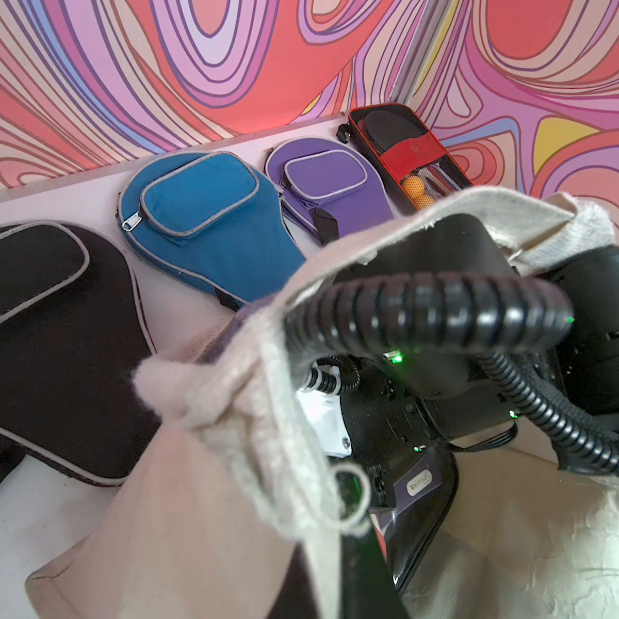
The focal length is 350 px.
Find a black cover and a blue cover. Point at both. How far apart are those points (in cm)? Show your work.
Black cover: at (13, 344), depth ≈ 31.0 cm
Blue cover: at (199, 207), depth ≈ 43.0 cm
Difference in the image plane ≈ 19.0 cm
Depth difference = 43.0 − 31.0 = 12.0 cm
Total distance = √(difference in the image plane² + depth difference²) = √(19.0² + 12.0²) = 22.5 cm
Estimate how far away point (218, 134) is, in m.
0.58
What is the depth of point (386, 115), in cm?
68.4
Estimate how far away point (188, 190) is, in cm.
43.5
